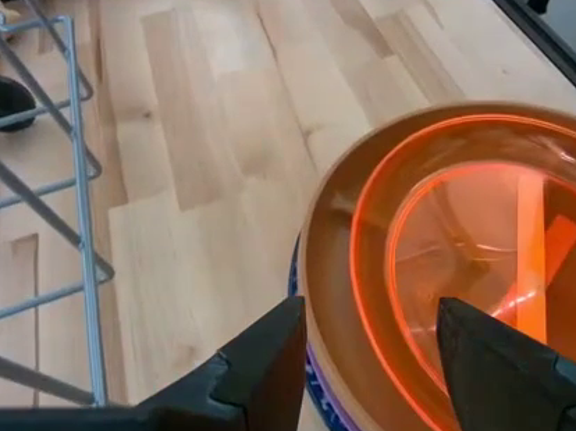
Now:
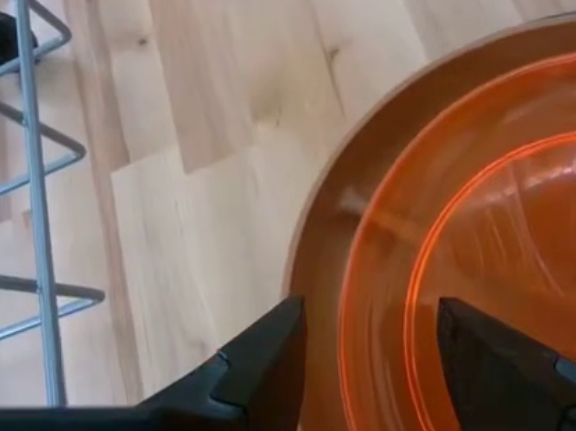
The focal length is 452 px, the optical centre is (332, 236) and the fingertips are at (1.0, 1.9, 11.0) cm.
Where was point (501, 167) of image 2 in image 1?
[439, 182]
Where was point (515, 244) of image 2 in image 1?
[451, 230]
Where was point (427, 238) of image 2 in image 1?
[395, 229]
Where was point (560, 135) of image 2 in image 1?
[471, 163]
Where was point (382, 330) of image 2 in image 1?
[375, 288]
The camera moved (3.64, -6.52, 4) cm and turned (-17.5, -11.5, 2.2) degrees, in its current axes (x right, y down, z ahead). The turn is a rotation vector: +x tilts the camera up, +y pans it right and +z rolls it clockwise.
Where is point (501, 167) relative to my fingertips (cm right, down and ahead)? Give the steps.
Match in image 1: (439, 182)
Lens distortion: small
Without the rotation = (439, 182) rotated by (17.5, 11.5, -2.2) degrees = (552, 14)
Disparity in y = 14 - 167 = -153 px
Pixels from centre = 14 - 236 = -222 px
Depth = (focal length × move down - pixels from centre × move ahead) / disparity = (452 × (-6.52) - (-222) × 4) / (-153) = (-2947.04 - (-888)) / (-153) = -2059.04 / (-153) = 13.5 cm
Right of the camera = (x - centre x) × depth / focal length = (501 - 332) × 13.5 / 452 = 5.0 cm
Down from the camera = (y - centre y) × depth / focal length = (167 - 236) × 13.5 / 452 = -2.1 cm
From the fingertips = (right, down, depth) - fingertips = (5.0, -2.1, 13.5) - (1.0, 1.9, 11.0) = (4.0, -4.0, 2.5) cm
Would the fingertips close on that exact spot? no
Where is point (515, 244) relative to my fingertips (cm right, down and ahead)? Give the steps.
Match in image 1: (451, 230)
Lens distortion: small
Without the rotation = (451, 230) rotated by (17.5, 11.5, -2.2) degrees = (563, 73)
Disparity in y = 73 - 244 = -171 px
Pixels from centre = 73 - 236 = -163 px
Depth = (focal length × move down - pixels from centre × move ahead) / disparity = (452 × (-6.52) - (-163) × 4) / (-171) = (-2947.04 - (-652)) / (-171) = -2295.04 / (-171) = 13.4 cm
Right of the camera = (x - centre x) × depth / focal length = (515 - 332) × 13.4 / 452 = 5.4 cm
Down from the camera = (y - centre y) × depth / focal length = (244 - 236) × 13.4 / 452 = 0.2 cm
From the fingertips = (right, down, depth) - fingertips = (5.4, 0.2, 13.4) - (1.0, 1.9, 11.0) = (4.4, -1.7, 2.4) cm
Would the fingertips close on that exact spot? no
